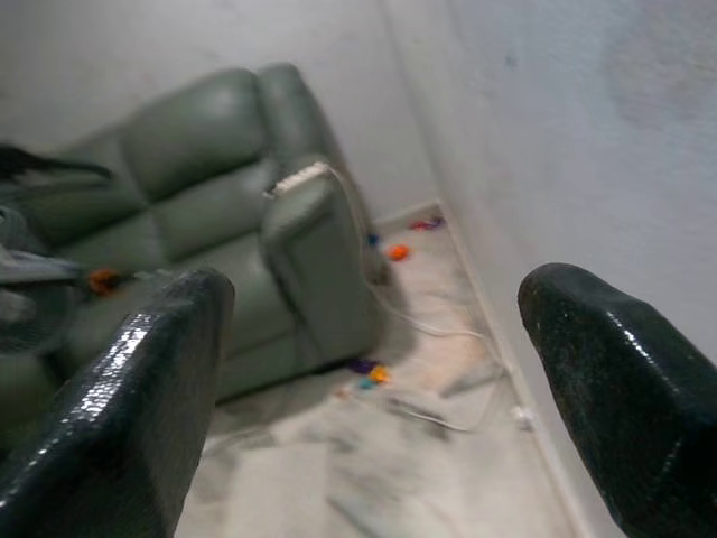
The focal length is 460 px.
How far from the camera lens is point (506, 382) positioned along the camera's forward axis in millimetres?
1080

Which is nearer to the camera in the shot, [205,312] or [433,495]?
[205,312]

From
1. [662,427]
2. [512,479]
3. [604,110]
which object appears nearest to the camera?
[662,427]

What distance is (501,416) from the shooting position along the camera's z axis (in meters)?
1.012

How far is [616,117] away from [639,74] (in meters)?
0.027

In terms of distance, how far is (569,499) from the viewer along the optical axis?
782 mm

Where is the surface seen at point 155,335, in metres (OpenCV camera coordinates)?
(-0.031, 0.011, 0.069)

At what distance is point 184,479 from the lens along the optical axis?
73mm

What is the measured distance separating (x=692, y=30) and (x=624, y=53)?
4.0 cm

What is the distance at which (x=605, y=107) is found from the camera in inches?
8.04

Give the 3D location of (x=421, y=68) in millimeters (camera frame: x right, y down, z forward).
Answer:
(115, -350, 812)

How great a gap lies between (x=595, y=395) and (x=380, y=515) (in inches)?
39.11

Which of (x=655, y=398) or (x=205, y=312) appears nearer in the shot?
(x=655, y=398)

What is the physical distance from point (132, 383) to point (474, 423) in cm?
106.9

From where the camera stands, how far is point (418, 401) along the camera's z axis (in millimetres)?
1143

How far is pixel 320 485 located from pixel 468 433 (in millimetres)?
362

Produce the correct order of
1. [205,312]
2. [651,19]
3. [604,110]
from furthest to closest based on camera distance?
[604,110] > [651,19] > [205,312]

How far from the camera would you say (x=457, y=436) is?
1.015 metres

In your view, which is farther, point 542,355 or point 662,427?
point 542,355

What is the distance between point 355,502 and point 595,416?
1.029 metres

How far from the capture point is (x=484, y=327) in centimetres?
126.0

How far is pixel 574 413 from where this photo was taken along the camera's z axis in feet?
0.268

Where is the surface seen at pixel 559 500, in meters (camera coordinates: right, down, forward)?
(0.368, 0.432, 0.821)
